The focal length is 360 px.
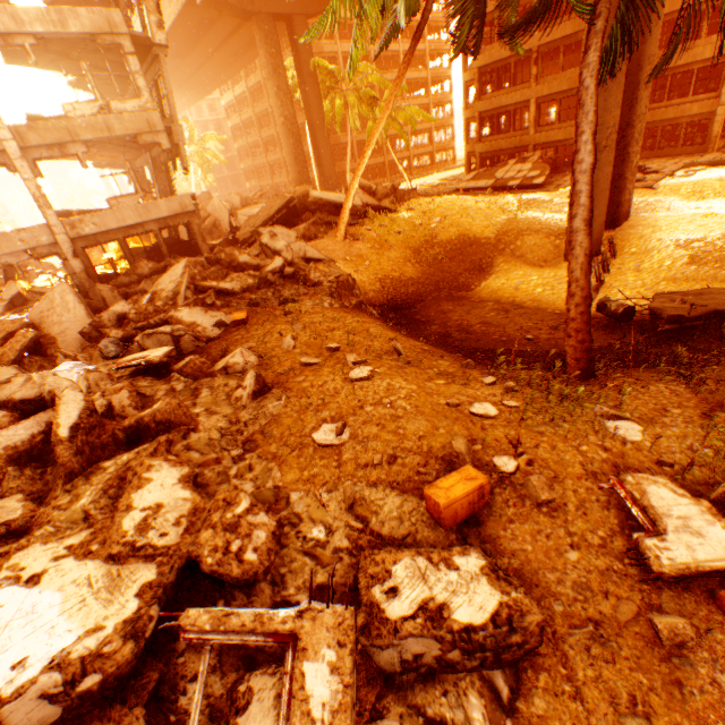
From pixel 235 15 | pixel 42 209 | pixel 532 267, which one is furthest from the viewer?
pixel 235 15

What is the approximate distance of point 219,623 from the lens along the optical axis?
2.99 meters

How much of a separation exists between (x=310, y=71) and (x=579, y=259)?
1288 inches

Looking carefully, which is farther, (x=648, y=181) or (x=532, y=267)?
(x=648, y=181)

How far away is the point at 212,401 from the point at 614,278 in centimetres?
1595

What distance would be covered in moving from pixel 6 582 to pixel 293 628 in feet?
9.80

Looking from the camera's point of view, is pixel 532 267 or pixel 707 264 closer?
pixel 707 264

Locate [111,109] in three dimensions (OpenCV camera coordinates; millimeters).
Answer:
(-9317, -9402, 13461)

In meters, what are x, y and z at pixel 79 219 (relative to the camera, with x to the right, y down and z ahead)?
(-10.68, -5.42, 13.70)

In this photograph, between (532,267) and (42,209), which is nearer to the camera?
(42,209)

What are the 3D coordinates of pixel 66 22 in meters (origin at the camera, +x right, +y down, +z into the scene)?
(-9.88, -11.35, 12.09)

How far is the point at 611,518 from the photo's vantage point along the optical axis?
4.17m

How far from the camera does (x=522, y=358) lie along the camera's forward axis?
9.72 meters

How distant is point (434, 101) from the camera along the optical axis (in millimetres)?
52469

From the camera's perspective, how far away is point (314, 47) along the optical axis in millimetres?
40125

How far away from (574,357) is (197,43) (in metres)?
44.5

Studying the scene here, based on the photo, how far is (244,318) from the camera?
9.86 meters

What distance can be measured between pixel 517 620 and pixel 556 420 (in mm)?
3258

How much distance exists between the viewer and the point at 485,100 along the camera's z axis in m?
29.8

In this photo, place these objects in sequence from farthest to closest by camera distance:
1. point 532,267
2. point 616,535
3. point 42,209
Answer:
point 532,267 > point 42,209 > point 616,535

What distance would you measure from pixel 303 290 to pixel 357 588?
33.5 ft

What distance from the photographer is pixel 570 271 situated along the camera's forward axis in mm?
6797

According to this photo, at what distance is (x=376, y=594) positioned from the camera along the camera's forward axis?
3502mm
